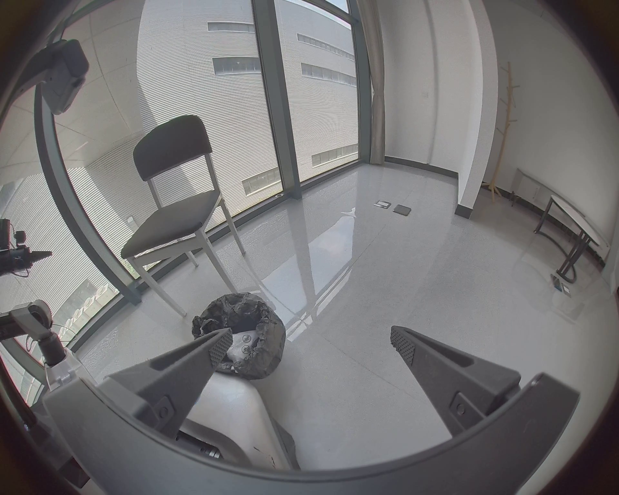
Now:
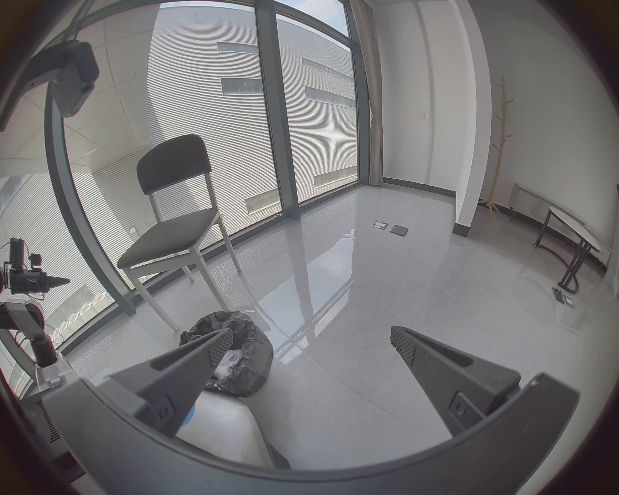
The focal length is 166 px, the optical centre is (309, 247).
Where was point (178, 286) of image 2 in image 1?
[182, 271]
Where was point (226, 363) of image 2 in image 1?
[240, 345]
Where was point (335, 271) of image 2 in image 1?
[339, 250]
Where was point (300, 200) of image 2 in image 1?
[301, 180]
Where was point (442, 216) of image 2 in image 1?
[444, 196]
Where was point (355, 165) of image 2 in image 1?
[355, 143]
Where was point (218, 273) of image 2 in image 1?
[223, 255]
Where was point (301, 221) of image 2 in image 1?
[303, 201]
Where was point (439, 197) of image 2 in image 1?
[441, 177]
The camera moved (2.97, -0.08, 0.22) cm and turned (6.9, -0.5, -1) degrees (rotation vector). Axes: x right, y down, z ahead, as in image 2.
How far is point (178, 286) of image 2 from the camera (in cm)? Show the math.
Match in image 1: (182, 271)
Lens distortion: too large to triangulate
Depth by eye ~ 89.7 cm
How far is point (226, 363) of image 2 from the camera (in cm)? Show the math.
Match in image 1: (240, 345)
Lens distortion: too large to triangulate
Depth by eye ~ 36.2 cm
